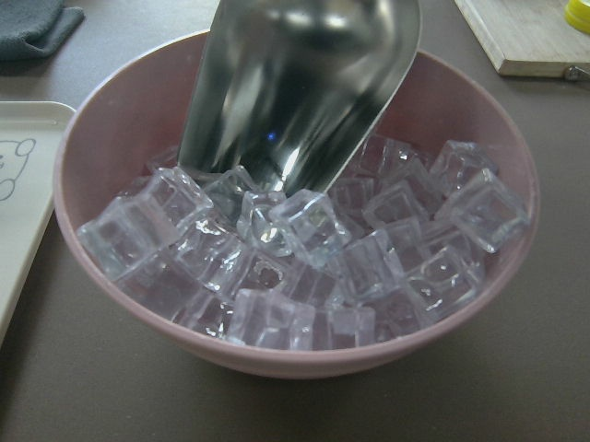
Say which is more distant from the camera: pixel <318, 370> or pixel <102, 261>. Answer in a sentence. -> Pixel <102, 261> is the more distant one.
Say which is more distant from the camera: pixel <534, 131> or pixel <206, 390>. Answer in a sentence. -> Pixel <534, 131> is the more distant one.
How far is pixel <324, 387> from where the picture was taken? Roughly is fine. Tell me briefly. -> Roughly 215 mm.
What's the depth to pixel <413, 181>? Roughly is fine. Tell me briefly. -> 217 mm or so.
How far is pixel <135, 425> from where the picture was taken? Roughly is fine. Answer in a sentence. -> Pixel <135, 425> sits about 200 mm away.
